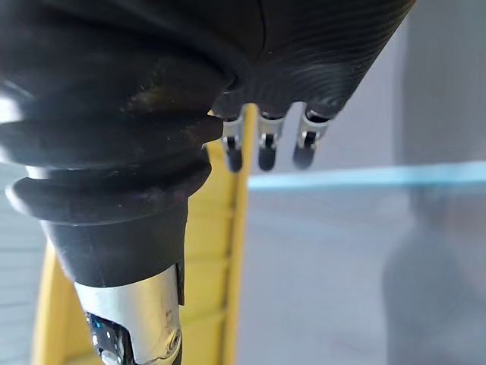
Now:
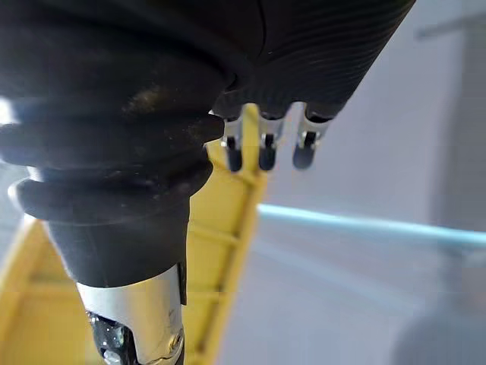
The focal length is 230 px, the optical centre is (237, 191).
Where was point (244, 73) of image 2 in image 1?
on the gripper
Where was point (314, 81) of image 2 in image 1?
on the gripper
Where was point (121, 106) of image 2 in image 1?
on the gripper
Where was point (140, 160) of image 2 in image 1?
on the gripper
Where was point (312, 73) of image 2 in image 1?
on the gripper
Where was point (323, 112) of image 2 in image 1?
on the gripper
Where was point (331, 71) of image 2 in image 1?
on the gripper
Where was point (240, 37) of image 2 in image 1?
on the gripper
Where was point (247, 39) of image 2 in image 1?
on the gripper
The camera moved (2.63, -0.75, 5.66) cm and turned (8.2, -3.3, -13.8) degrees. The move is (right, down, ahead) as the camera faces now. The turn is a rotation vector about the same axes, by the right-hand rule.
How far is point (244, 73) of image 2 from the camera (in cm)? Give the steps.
Match in image 1: it moves with the camera, so can't triangulate
Depth ≈ 6.4 cm
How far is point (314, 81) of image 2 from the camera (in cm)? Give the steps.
Match in image 1: it moves with the camera, so can't triangulate
Depth ≈ 8.2 cm
